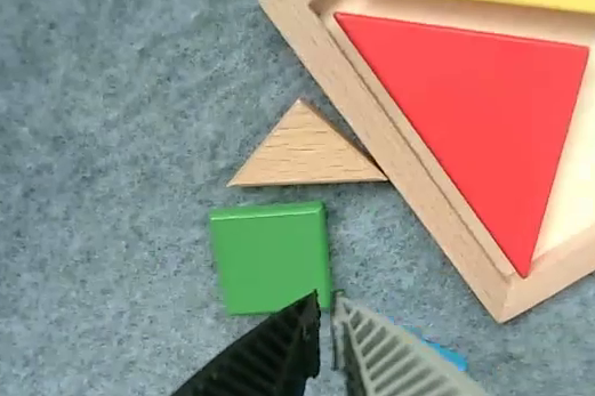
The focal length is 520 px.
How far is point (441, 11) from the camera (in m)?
0.140
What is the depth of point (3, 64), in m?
0.154
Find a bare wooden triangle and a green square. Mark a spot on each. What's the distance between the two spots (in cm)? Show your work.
Bare wooden triangle: pixel (306, 152), depth ≈ 14.9 cm
Green square: pixel (270, 257), depth ≈ 16.2 cm
Gap in the image plane ≈ 3.3 cm
Depth gap = 16.2 - 14.9 = 1.3 cm
Straight-line distance = √(gap in the image plane² + depth gap²) = √(3.3² + 1.3²) = 3.5 cm
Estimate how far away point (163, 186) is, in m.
0.165
